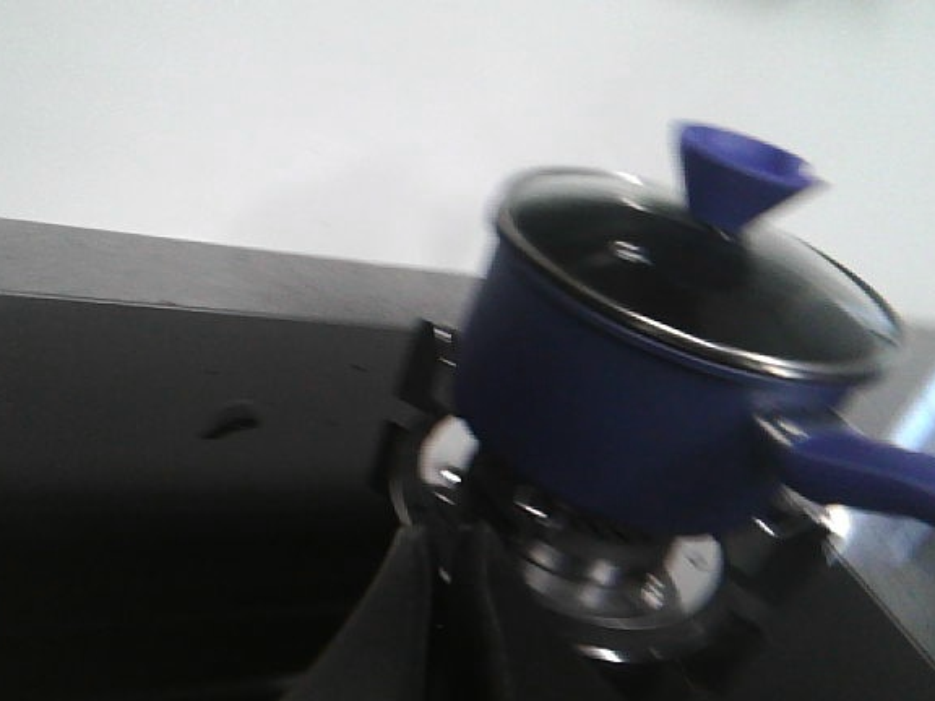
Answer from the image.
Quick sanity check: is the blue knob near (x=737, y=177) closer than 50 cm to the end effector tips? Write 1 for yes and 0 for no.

1

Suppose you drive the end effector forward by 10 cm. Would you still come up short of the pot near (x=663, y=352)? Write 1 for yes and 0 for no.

1

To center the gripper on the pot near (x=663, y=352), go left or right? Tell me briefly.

For alignment with the pot near (x=663, y=352), the direction of travel is right.

